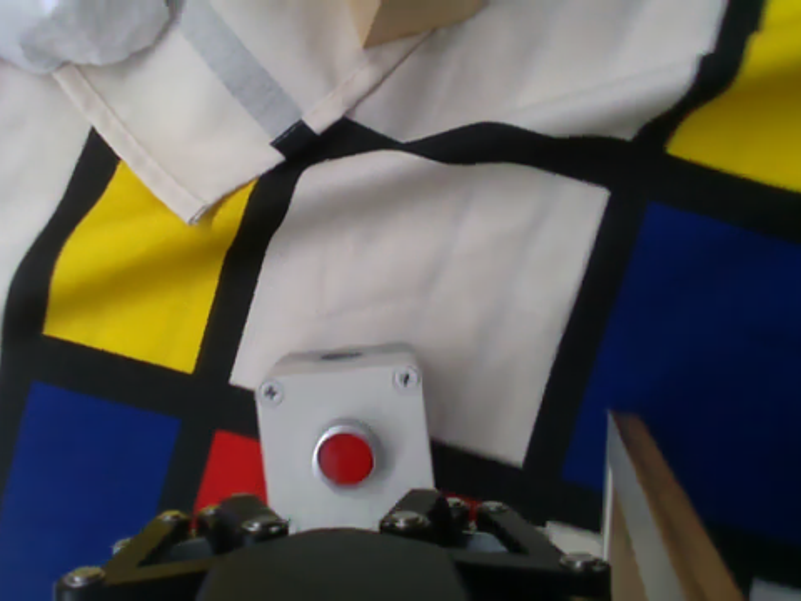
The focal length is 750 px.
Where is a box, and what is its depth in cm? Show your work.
Location: (342, 438)
Endpoints: (262, 448), (425, 431)
Apparent size = sqrt((425 - 262)**2 + (448 - 431)**2) = 164 px
Actual size ~ 7.2 cm
Distance from the camera = focal length * actual size / apparent size = 750 * 7.2 / 164 = 32.9 cm
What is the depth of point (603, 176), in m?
0.399
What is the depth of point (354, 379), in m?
0.329
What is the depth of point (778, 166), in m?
0.397
